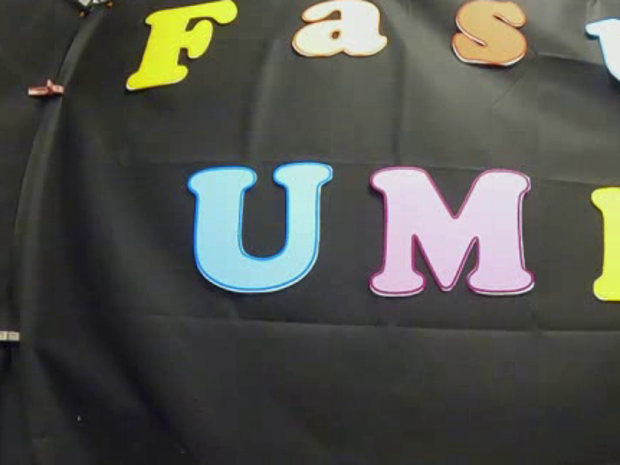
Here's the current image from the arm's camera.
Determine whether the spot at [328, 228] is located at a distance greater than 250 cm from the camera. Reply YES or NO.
NO
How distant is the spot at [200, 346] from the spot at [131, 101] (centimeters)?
77.9 cm
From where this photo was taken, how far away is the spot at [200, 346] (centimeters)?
97.8 cm
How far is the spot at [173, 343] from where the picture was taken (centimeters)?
98.7 cm
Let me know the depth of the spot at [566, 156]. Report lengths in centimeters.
100.0 cm
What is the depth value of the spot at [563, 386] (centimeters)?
86.0 cm
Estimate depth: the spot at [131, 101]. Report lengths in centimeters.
121.2 cm
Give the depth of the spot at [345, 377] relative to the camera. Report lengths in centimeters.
92.1 cm
